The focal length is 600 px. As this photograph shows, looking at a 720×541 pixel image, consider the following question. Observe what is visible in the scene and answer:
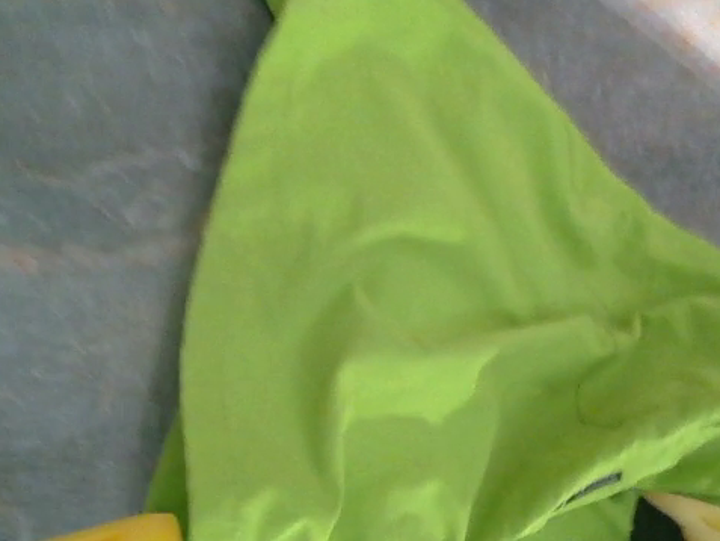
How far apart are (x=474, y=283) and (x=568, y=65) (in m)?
0.231

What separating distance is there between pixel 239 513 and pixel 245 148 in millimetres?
148

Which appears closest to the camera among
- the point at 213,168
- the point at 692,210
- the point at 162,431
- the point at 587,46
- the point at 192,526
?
the point at 192,526

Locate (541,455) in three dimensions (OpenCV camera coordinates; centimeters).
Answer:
(9.5, 9.7, 30.0)

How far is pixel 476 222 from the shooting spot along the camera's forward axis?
32.0cm

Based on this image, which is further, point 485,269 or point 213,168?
point 485,269

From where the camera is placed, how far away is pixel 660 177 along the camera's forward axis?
497 millimetres

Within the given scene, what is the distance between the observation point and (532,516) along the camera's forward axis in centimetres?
27.3

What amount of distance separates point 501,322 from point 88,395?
20.3 centimetres

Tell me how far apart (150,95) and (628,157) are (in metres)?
0.373

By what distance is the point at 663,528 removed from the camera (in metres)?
0.076

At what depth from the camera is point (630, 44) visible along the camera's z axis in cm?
50.8

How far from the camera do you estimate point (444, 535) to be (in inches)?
10.68

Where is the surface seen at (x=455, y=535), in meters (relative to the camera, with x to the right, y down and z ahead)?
(0.046, 0.127, 0.274)

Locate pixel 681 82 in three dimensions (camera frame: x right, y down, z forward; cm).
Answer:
(30.5, -17.8, 55.3)

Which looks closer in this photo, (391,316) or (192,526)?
(192,526)

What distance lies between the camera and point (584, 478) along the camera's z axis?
273 millimetres

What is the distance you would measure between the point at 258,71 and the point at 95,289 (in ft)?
0.377

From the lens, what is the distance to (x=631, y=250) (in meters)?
0.388

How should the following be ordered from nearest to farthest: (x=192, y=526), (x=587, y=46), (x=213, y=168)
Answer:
(x=192, y=526) < (x=213, y=168) < (x=587, y=46)

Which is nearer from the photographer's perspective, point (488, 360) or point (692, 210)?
point (488, 360)

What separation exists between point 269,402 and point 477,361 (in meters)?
0.109

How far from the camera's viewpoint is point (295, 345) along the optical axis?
0.834ft
